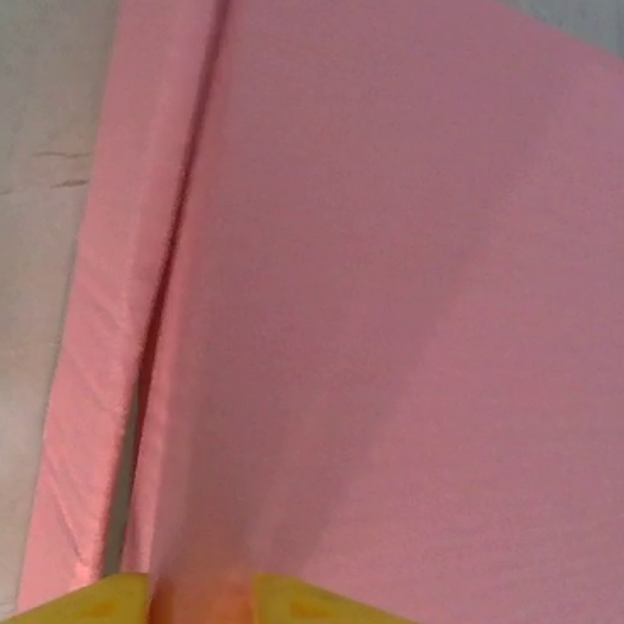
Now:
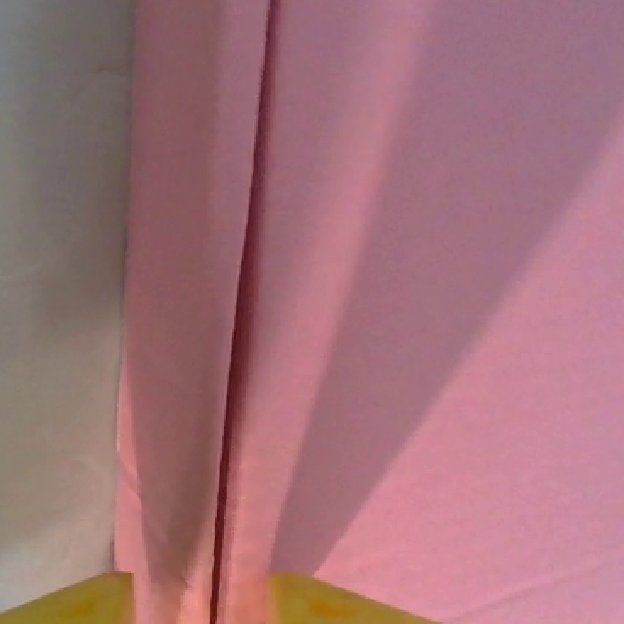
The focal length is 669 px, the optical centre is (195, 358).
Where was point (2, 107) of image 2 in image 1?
out of view
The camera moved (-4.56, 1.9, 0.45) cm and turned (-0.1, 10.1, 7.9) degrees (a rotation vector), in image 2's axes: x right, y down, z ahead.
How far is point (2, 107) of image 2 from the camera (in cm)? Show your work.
In image 1: out of view, so can't triangulate
Depth ≈ 8.0 cm
